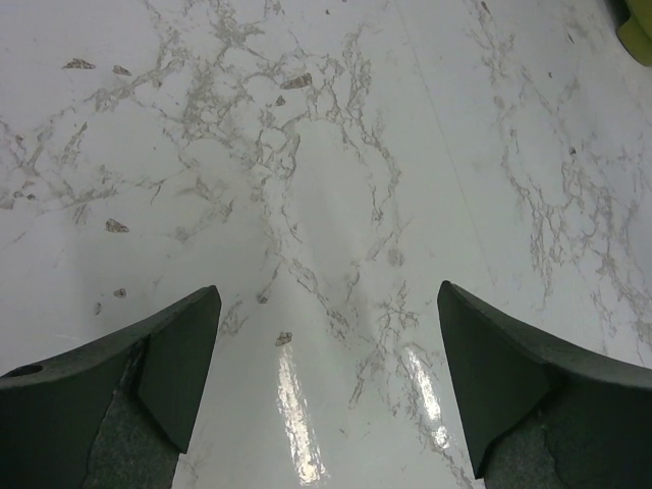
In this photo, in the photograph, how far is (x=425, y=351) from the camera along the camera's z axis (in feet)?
0.848

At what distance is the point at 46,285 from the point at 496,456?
19.4 cm

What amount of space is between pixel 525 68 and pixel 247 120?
295 mm

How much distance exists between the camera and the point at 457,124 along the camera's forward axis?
1.063ft

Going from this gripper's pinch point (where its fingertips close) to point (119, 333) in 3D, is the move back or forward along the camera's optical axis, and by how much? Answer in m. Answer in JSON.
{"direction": "back", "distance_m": 0.052}

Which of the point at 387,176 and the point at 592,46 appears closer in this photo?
the point at 387,176

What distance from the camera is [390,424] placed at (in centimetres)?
23.6

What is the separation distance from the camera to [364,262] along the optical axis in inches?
10.06

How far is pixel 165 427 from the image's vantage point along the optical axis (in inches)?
3.94

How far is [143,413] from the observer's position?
0.291 feet

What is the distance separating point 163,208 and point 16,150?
7.1 centimetres

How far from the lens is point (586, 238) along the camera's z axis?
36.0cm

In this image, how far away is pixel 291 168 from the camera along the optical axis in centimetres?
25.0

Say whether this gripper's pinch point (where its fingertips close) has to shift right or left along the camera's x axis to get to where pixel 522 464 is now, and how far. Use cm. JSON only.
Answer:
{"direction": "right", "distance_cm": 4.2}

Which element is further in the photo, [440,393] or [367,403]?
[440,393]

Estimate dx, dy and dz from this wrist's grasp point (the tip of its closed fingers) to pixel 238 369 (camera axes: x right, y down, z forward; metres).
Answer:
(-0.047, 0.046, 0.059)

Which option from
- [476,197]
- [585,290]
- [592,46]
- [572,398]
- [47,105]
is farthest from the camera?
[592,46]

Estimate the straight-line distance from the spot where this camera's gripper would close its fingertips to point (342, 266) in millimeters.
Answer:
100

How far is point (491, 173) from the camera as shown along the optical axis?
32.7 cm

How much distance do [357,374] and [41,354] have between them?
158 mm

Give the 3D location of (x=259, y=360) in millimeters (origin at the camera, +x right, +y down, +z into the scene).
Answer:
(-39, 61, 213)

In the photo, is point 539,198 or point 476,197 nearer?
point 476,197

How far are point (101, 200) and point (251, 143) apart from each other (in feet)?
0.292

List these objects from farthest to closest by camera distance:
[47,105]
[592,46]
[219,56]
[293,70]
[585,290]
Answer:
1. [592,46]
2. [585,290]
3. [293,70]
4. [219,56]
5. [47,105]

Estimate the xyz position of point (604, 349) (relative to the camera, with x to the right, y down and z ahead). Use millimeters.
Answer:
(231, 88, 334)

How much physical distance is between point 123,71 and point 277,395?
7.78 inches

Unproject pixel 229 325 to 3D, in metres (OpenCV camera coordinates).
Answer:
(-0.054, 0.042, 0.211)
